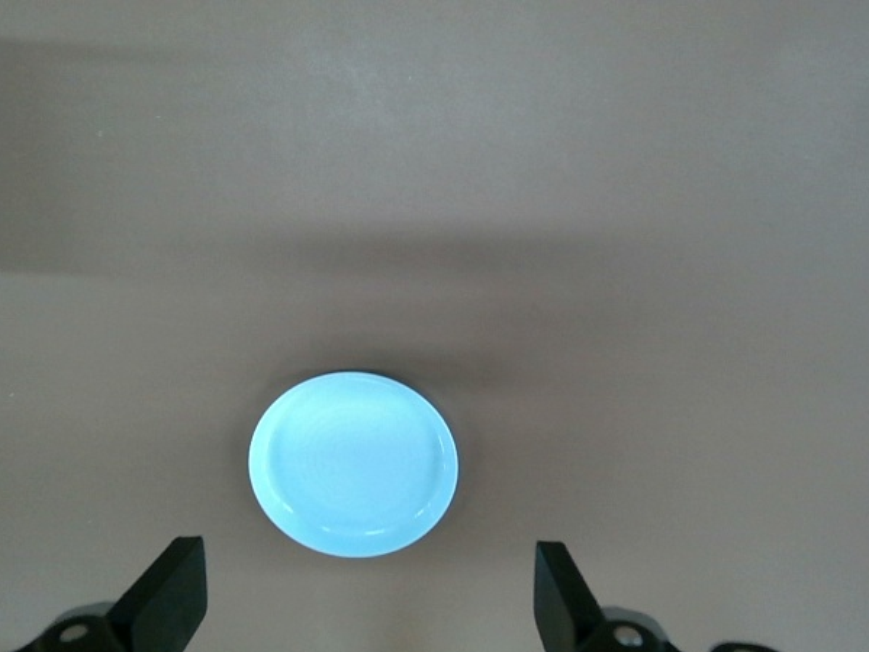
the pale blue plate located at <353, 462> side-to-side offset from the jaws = 4.1cm left
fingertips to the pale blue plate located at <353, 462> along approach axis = 34.6cm
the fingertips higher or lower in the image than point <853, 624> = higher
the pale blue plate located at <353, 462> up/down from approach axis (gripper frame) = 8.3cm down
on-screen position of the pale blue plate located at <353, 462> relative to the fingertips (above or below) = above
